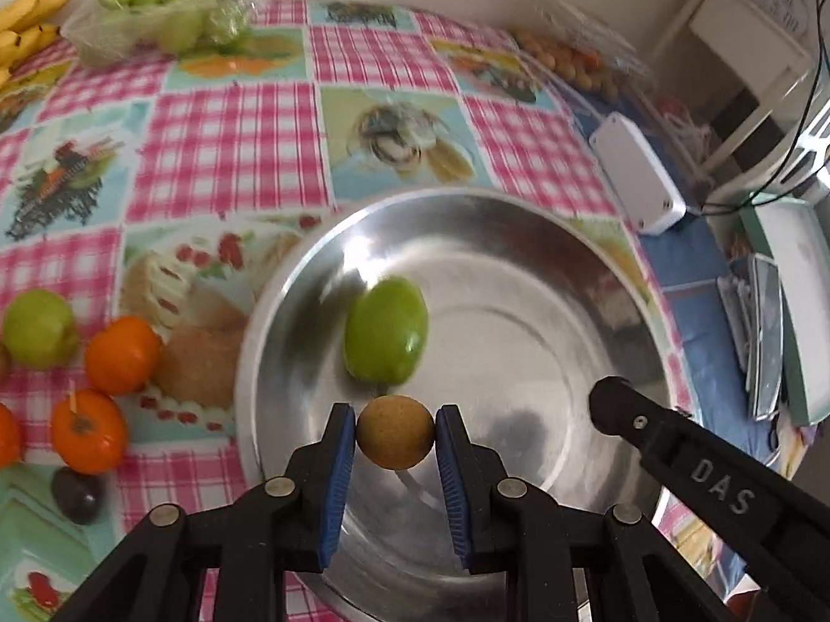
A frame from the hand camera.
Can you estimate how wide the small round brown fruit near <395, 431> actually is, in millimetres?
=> 24 mm.
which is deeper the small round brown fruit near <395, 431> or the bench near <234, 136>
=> The bench.
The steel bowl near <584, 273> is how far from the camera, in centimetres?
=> 22 cm.
